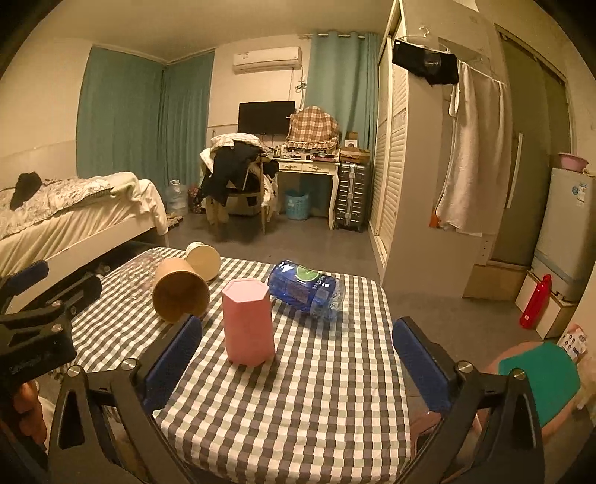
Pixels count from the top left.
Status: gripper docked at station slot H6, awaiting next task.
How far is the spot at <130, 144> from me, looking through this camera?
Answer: Approximately 2381 mm.
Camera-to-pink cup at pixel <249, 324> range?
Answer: Approximately 231 mm.
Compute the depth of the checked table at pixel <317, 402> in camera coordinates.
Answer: Approximately 207 mm.
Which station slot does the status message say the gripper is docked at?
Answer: The gripper is docked at station slot H6.
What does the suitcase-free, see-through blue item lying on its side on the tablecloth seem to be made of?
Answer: It seems to be made of clear plastic.
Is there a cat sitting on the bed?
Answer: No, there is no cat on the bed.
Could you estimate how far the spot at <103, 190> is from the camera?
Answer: Approximately 947 mm.
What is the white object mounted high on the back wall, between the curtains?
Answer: An air conditioner
